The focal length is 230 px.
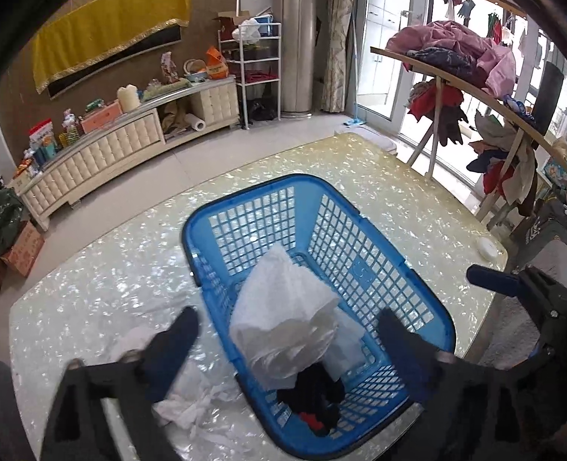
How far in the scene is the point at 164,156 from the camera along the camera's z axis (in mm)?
1355

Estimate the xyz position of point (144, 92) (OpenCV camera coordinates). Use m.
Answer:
(-0.864, -0.871, 1.049)

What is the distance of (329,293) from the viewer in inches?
6.49

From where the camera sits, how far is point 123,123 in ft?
3.336

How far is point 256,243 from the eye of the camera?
0.293 metres

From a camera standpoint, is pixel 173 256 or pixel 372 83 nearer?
pixel 173 256

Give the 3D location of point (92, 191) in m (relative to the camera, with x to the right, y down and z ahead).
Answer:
(-1.304, -0.288, 1.154)

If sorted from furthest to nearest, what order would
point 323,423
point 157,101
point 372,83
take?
point 372,83 → point 157,101 → point 323,423

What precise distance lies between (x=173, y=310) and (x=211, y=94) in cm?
147.7

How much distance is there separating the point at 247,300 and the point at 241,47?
1.562m

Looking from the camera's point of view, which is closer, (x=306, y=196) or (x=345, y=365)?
(x=345, y=365)

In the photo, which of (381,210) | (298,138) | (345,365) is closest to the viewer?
(345,365)

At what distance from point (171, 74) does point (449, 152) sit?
2.138m

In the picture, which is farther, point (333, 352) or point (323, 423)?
point (333, 352)

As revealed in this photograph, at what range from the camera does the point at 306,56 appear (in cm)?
138.7

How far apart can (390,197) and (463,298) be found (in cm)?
25.1

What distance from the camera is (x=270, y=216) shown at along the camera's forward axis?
279mm

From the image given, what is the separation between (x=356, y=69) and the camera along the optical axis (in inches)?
59.85

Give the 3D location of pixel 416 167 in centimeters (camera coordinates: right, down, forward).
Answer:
(91.3, -45.0, 136.5)

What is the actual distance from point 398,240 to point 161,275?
1.321 feet

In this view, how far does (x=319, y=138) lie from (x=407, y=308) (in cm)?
150.8

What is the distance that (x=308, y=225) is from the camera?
30.3 centimetres

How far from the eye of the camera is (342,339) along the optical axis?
18.7 cm
